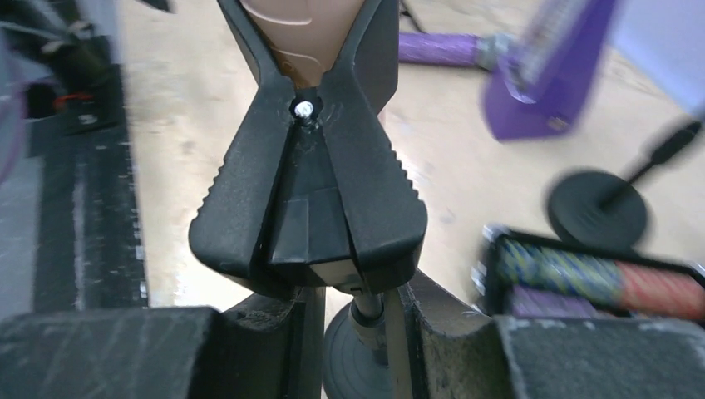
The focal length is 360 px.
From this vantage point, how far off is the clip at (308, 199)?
It's roughly 2.8 in from the lens.
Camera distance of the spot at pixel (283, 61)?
Looks like 4.1 in.
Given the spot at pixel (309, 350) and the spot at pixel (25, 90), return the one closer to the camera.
The nearer one is the spot at pixel (309, 350).
